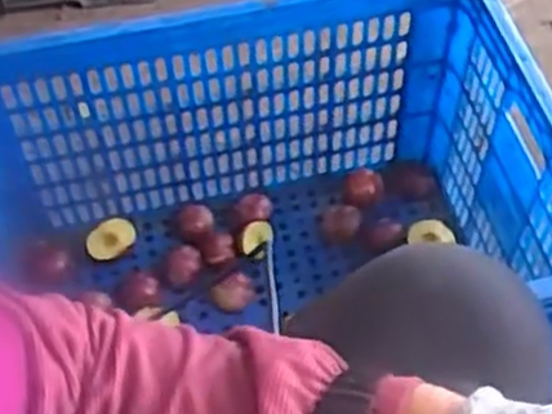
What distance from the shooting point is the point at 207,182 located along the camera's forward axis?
40.60 inches

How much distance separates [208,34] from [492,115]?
30.2cm

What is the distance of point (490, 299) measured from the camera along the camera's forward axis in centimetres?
53.7

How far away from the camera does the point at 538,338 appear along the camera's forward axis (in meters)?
0.54

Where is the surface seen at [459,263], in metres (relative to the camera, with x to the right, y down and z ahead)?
(0.110, 0.034, 0.537)

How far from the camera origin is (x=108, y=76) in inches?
33.31

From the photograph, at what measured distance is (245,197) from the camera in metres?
1.04

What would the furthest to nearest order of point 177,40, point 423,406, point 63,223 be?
point 63,223, point 177,40, point 423,406

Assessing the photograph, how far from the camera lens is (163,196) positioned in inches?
40.66

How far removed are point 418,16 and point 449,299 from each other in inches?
16.78

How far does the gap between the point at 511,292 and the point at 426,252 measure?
0.06 metres

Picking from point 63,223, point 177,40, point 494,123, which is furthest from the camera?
point 63,223

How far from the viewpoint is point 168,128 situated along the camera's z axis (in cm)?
93.1

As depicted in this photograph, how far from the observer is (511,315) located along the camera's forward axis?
537mm

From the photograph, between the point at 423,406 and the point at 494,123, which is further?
the point at 494,123

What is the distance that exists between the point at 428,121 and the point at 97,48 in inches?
15.30

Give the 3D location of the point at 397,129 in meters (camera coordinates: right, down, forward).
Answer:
(0.143, -0.091, 1.047)

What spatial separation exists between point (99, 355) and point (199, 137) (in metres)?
0.59

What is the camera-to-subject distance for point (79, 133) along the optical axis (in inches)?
35.79

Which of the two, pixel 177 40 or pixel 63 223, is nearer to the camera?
pixel 177 40

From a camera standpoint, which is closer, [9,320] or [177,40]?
[9,320]

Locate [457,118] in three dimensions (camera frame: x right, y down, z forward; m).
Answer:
(0.193, -0.095, 0.952)

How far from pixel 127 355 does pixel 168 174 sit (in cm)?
62.3
